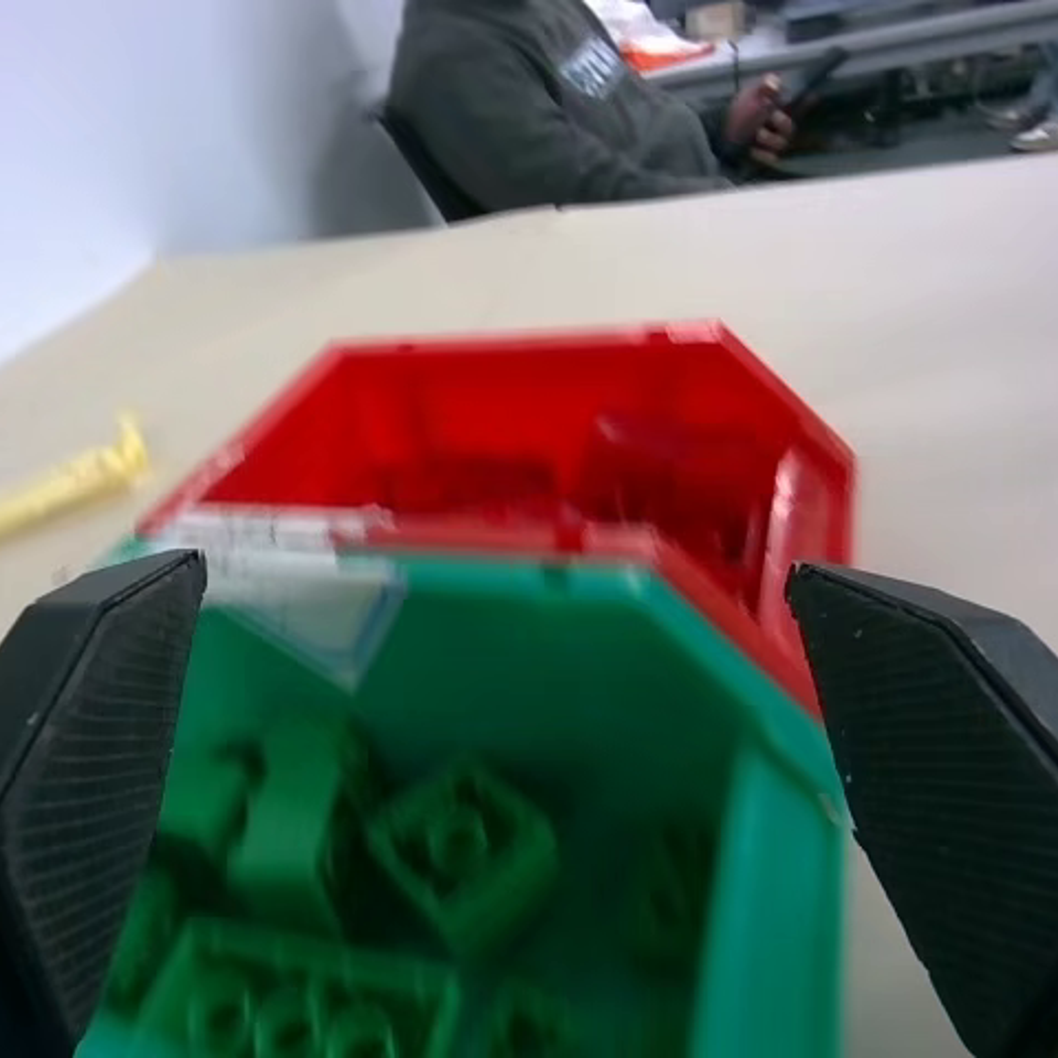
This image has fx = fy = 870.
<question>Could a parallel gripper set to 8 centimeters close around the green block at 466,847?
A: Yes B: No</question>
<answer>A</answer>
